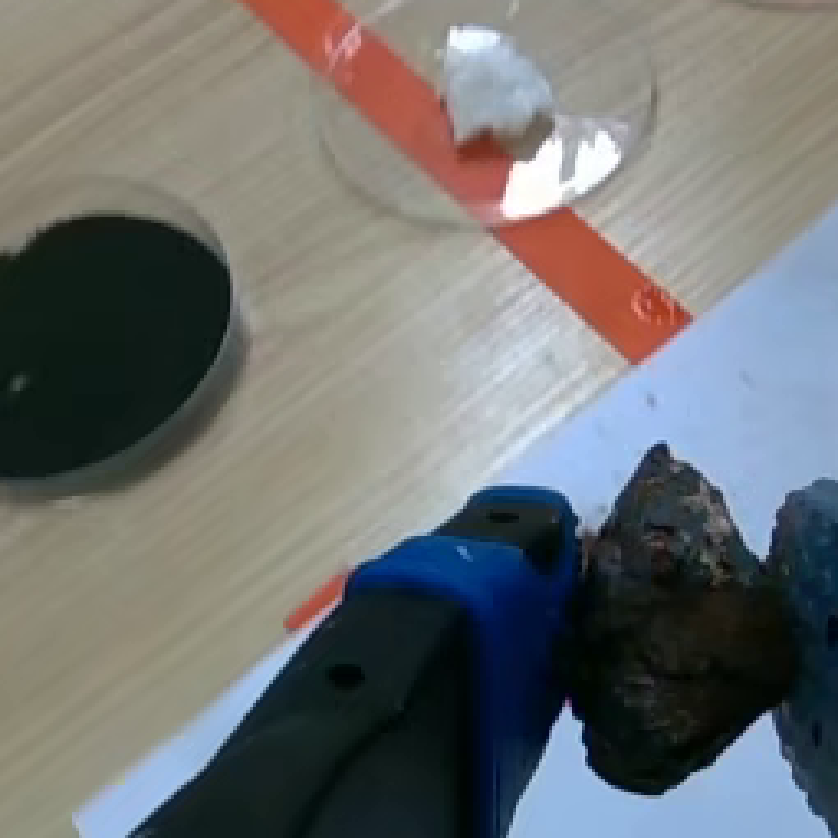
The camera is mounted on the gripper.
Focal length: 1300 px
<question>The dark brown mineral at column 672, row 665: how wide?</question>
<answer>2.5 cm</answer>
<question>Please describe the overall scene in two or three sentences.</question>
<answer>A gripper with blue and black parts holds a dark brown, rough rock above a white sheet on a light wooden surface. Nearby are a round container of black material and a clear glass dish with a white rock piece. An orange-red strip of tape runs across the surface beneath the clear dish.</answer>
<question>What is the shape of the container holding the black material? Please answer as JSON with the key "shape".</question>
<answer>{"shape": "round"}</answer>
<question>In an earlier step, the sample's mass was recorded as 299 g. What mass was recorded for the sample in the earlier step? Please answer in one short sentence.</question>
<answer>The recorded mass of the sample was 299 g.</answer>
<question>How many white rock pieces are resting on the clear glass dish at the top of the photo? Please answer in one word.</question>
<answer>One</answer>
